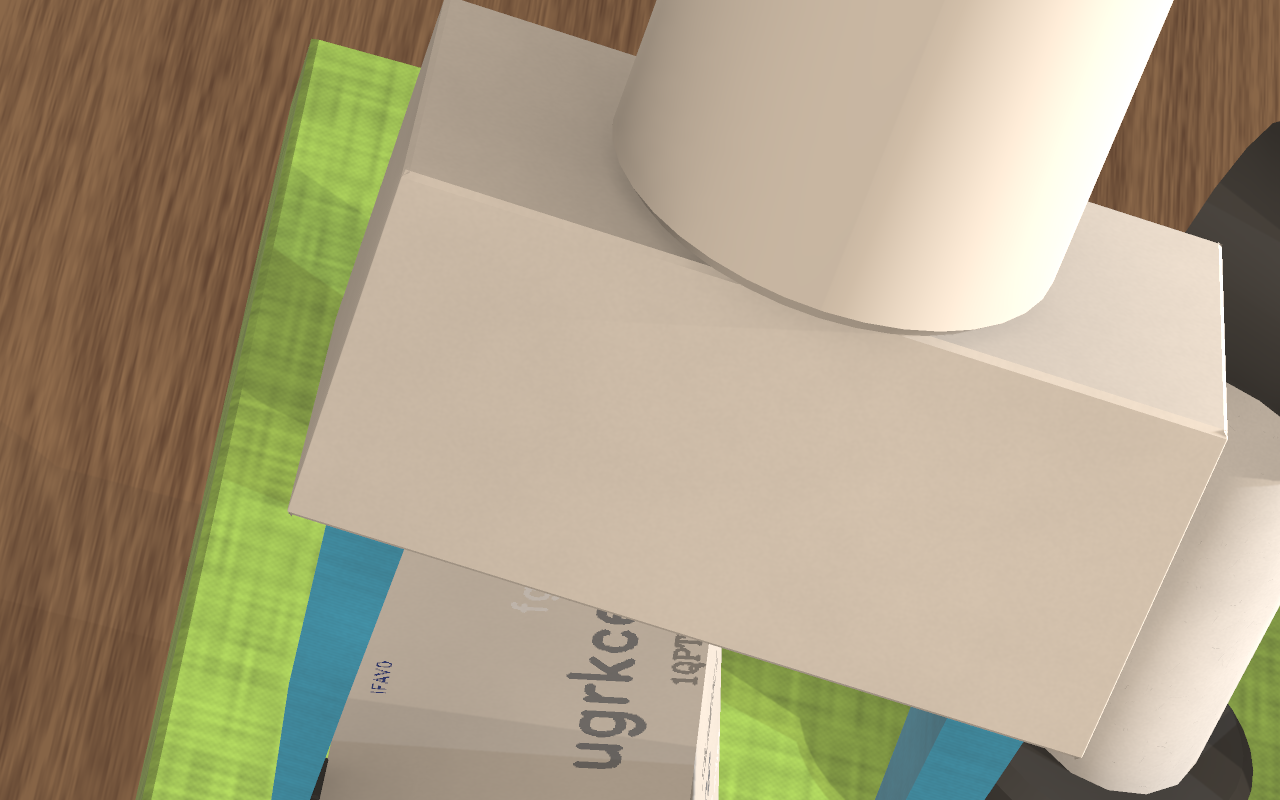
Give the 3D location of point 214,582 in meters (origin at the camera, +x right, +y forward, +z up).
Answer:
(-0.103, 1.251, -0.044)

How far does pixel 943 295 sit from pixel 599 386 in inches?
2.09

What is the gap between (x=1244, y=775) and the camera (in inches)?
49.30

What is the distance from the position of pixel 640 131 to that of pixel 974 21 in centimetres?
6.0

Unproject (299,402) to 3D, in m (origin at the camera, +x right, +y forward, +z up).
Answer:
(-0.085, 1.302, -0.001)

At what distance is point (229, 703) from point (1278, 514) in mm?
251

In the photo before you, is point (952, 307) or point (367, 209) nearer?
point (952, 307)

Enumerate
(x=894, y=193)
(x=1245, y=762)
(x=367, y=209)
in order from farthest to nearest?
(x=367, y=209), (x=1245, y=762), (x=894, y=193)

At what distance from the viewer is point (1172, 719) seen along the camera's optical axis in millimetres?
1218

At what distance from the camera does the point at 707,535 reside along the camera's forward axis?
0.763 m

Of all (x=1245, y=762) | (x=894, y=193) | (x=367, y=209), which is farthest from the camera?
(x=367, y=209)

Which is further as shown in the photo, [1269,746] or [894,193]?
[1269,746]

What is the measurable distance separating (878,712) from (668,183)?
1.825 feet

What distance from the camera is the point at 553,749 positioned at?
83.7 cm

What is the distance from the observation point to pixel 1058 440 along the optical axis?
0.750 m

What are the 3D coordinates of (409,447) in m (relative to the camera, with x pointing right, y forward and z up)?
(-0.034, 0.760, -0.007)

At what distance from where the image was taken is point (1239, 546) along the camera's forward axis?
1.176 m

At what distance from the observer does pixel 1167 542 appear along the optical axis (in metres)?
0.758

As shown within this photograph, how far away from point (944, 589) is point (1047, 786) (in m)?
0.472

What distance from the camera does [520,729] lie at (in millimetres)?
842

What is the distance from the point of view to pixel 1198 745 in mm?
1233
